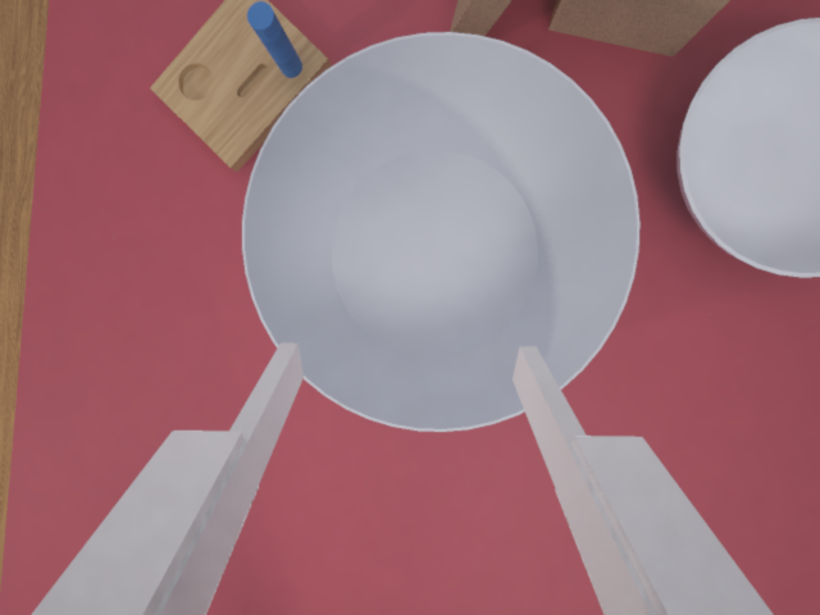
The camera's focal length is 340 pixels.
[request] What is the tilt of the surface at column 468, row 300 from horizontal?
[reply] 0 degrees
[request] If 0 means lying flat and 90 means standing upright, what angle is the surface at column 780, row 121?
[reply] 2 degrees
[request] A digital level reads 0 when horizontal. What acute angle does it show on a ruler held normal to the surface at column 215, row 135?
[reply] 90 degrees
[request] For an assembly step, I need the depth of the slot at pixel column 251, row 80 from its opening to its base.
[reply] 5 millimetres
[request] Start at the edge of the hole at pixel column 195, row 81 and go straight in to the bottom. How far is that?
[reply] 5 millimetres
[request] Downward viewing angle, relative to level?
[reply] 86 degrees
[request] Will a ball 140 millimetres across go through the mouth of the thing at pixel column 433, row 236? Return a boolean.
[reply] true
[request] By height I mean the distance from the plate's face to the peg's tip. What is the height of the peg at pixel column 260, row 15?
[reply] 53 millimetres
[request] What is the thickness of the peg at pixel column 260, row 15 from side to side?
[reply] 19 millimetres
